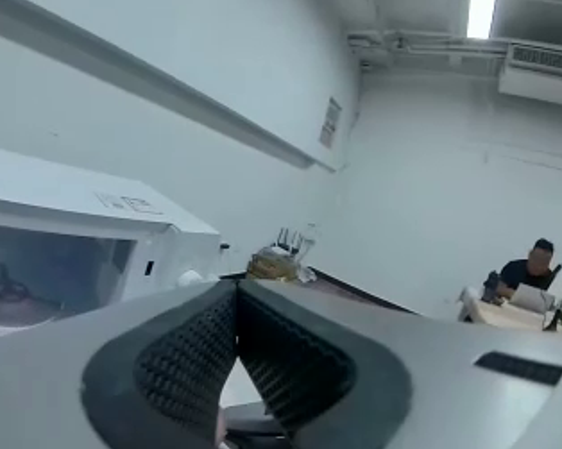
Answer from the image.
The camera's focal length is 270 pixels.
Along the viewing direction, how far away is the surface at (51,156)? -> around 97.2 centimeters
Along the viewing direction, how far away is the surface at (451,274)? -> around 308.1 centimeters
Along the viewing direction, how far away is the surface at (88,56)? -> around 91.1 centimeters
Along the viewing direction, how far away is the surface at (33,93)? -> around 78.5 centimeters
Along the viewing direction, how far away is the surface at (289,228)? -> around 322.3 centimeters
Along the viewing direction, how far away is the surface at (462,61)? -> around 274.8 centimeters
how far the surface at (51,156) from the surface at (462,61) -> around 420.9 centimeters
distance camera the surface at (61,117) -> around 93.9 centimeters
